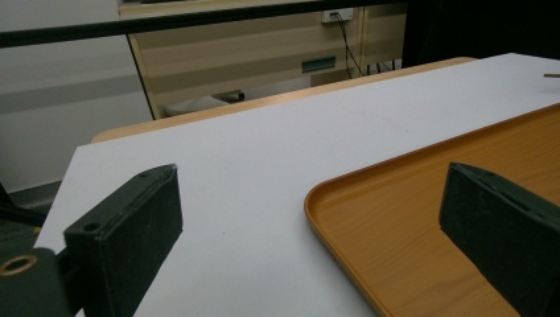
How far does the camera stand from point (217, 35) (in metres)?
1.290

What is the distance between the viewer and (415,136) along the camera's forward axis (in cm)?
31.6

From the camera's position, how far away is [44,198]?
1.262 m

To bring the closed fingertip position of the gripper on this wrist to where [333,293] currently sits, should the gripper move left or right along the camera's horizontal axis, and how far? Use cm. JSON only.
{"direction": "right", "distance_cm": 2.1}

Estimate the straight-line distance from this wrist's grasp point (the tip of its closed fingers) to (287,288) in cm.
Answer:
9.0

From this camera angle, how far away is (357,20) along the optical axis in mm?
1483

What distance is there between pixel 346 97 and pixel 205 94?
1.102 m

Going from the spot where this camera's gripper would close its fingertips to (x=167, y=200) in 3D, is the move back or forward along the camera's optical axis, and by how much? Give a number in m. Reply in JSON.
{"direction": "back", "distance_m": 0.029}

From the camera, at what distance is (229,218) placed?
0.226m

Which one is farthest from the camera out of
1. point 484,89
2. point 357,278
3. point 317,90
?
point 317,90

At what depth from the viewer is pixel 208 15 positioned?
96.5 cm

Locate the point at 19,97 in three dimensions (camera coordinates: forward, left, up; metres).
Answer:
(1.079, 0.992, 0.233)

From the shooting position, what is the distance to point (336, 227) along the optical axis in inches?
8.10

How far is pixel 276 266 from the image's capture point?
18.4 cm

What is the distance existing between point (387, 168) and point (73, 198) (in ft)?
0.942

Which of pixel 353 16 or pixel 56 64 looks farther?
pixel 353 16

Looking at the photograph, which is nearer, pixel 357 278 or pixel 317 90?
pixel 357 278

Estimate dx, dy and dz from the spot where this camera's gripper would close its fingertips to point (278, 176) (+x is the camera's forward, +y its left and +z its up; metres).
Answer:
(0.157, 0.012, -0.009)

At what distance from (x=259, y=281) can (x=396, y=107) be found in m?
0.310

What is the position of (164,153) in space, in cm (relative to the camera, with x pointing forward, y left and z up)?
(32.3, 13.1, 0.5)

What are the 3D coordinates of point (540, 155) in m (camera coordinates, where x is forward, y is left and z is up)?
(0.264, -0.241, 0.003)

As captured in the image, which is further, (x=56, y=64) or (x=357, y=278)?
(x=56, y=64)

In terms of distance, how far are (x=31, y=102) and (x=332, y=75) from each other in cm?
144.7

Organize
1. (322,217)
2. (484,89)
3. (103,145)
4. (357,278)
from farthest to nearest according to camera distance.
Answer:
(484,89), (103,145), (322,217), (357,278)

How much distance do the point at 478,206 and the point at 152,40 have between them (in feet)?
4.488

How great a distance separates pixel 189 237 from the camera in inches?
8.32

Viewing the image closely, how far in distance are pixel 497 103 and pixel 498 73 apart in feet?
0.505
